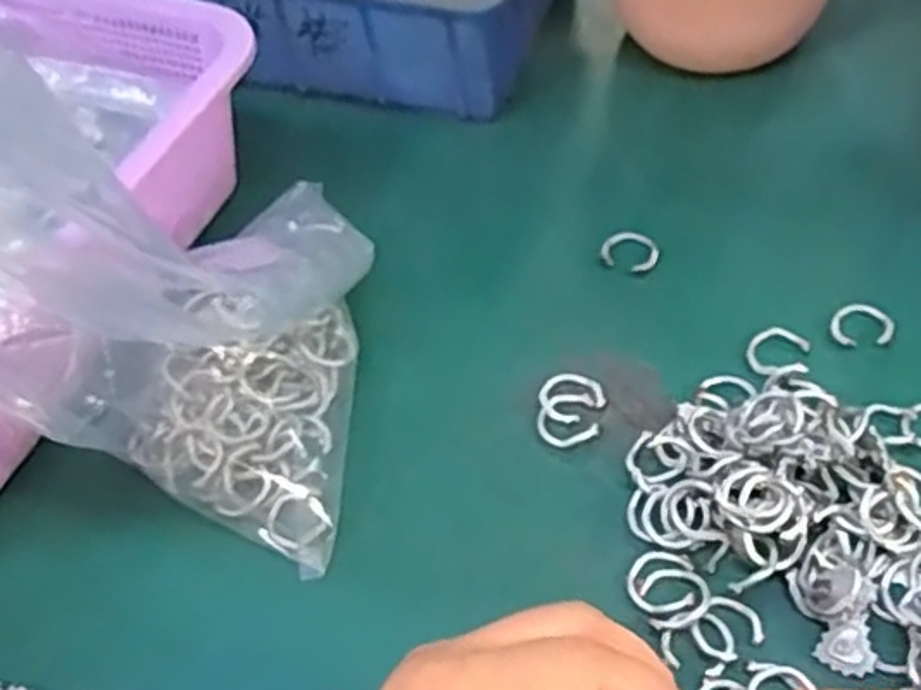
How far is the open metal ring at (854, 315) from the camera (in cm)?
41.5
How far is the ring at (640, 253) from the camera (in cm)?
44.8
